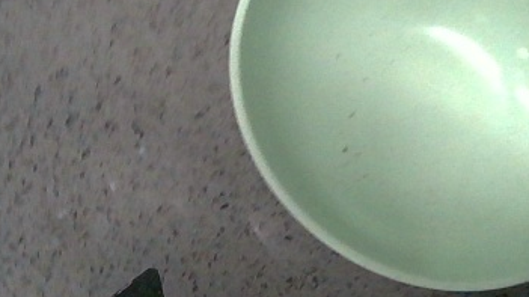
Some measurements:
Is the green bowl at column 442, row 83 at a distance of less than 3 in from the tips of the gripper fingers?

No

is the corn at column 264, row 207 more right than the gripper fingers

No corn visible

